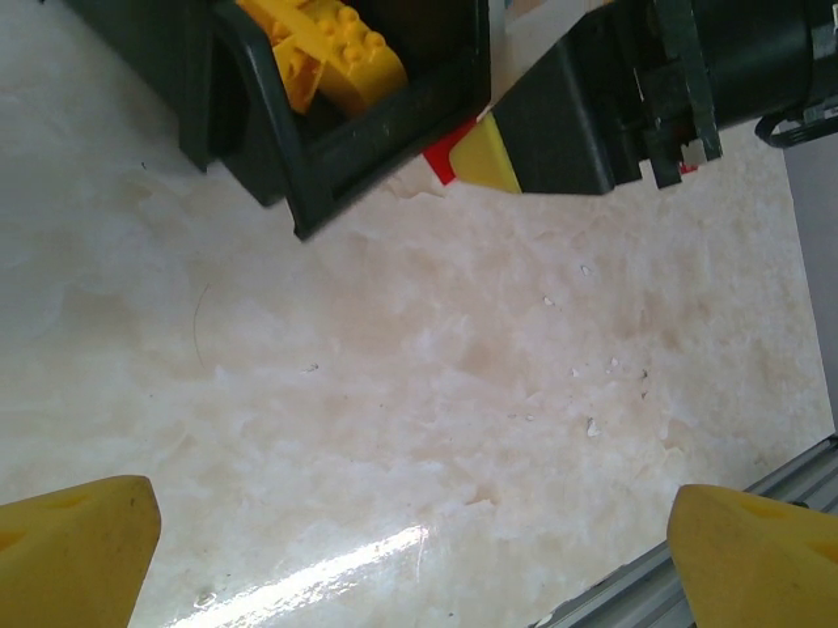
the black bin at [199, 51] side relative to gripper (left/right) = left
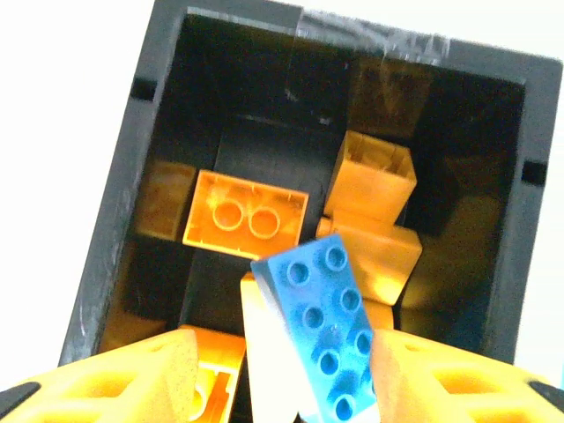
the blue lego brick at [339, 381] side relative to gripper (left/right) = right
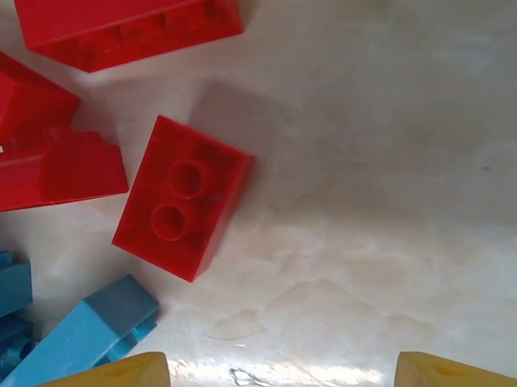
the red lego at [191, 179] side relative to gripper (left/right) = left
